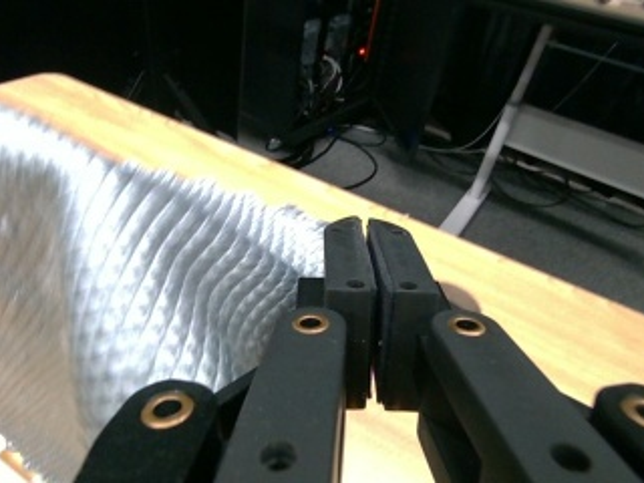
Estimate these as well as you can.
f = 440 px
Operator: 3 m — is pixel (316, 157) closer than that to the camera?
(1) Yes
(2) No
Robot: (1) Yes
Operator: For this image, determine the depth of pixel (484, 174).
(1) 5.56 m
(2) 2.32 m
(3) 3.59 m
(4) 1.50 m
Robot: (4) 1.50 m
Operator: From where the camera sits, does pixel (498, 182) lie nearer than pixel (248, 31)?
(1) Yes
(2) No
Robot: (2) No
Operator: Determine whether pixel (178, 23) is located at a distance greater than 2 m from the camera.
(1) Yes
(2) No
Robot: (2) No
